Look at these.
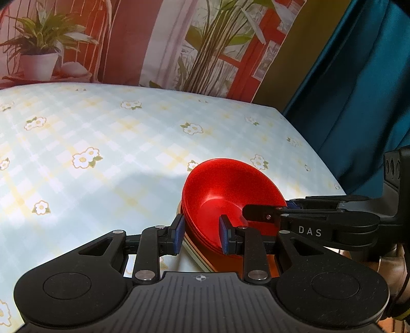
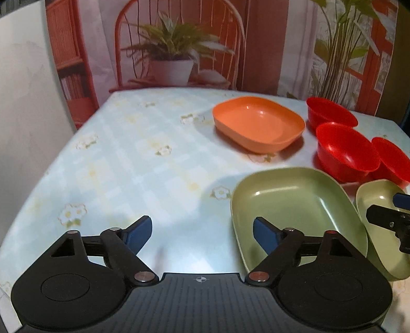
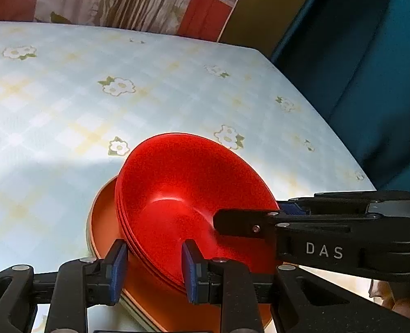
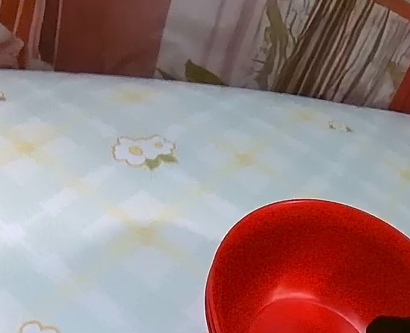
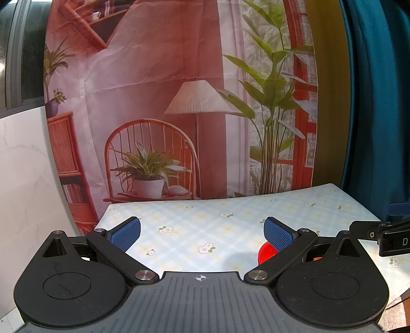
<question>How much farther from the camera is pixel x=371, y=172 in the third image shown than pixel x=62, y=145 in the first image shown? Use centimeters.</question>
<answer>30.2 centimetres.</answer>
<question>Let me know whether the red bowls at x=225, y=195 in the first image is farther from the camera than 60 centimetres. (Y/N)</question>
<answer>N.</answer>
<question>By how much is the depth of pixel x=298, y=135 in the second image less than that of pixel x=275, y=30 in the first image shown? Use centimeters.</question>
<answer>17.0 centimetres.</answer>
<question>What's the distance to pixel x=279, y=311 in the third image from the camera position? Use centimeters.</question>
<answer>Around 8.5 centimetres.</answer>
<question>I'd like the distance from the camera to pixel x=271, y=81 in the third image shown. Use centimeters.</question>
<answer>Around 59.7 centimetres.</answer>
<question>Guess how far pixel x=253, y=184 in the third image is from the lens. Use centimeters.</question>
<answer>Around 22.4 centimetres.</answer>
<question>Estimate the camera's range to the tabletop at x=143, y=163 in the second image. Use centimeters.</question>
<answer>Around 27.7 centimetres.</answer>
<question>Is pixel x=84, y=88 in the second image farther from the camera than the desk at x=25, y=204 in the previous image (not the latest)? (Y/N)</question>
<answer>Y.</answer>
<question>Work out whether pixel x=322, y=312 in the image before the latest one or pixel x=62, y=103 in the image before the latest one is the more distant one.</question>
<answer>Pixel x=62, y=103 in the image before the latest one.</answer>
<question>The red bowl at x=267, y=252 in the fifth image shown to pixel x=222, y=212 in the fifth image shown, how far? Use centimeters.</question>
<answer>Around 29.6 centimetres.</answer>
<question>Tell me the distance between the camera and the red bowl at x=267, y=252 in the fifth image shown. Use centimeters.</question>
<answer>Around 35.8 centimetres.</answer>
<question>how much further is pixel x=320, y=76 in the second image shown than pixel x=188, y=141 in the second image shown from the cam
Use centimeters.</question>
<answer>Around 15.9 centimetres.</answer>
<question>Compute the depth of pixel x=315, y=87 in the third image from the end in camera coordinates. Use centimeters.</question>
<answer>Around 63.1 centimetres.</answer>
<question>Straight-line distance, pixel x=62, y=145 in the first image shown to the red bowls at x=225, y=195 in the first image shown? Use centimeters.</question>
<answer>Around 25.7 centimetres.</answer>
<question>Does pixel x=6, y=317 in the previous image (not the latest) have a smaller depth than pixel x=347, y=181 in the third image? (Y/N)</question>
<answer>Y.</answer>
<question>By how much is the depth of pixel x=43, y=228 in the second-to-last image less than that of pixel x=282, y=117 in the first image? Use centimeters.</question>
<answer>39.3 centimetres.</answer>
